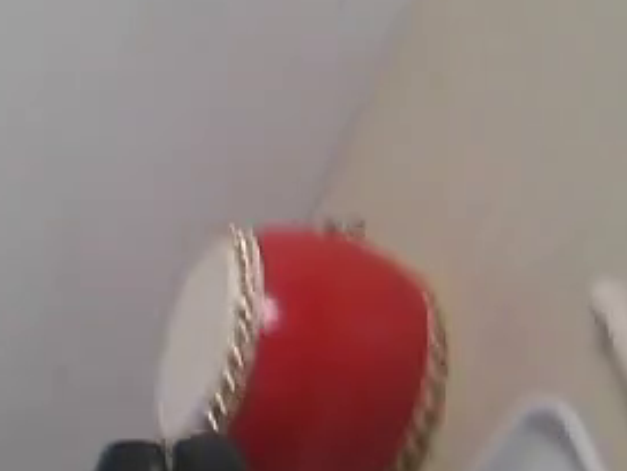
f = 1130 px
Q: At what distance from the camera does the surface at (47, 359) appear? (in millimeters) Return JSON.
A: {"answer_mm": 761}
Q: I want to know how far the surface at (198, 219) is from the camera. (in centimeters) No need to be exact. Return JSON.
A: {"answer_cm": 73}
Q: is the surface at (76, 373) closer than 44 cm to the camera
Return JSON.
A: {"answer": false}
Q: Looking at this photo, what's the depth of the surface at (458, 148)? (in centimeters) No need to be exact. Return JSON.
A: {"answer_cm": 57}
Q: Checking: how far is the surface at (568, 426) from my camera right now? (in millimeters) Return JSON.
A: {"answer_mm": 415}
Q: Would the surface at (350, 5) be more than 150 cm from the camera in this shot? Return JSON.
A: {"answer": false}
